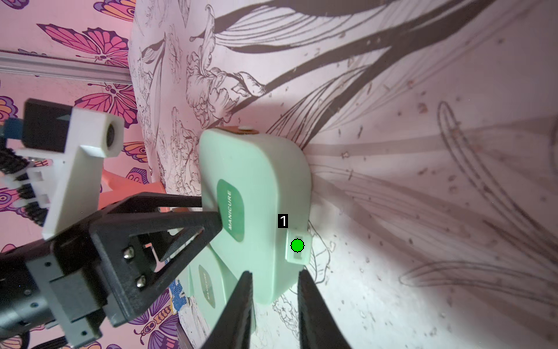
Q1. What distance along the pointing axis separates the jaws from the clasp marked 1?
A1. 0.02 m.

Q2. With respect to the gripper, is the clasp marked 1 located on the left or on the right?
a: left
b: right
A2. b: right

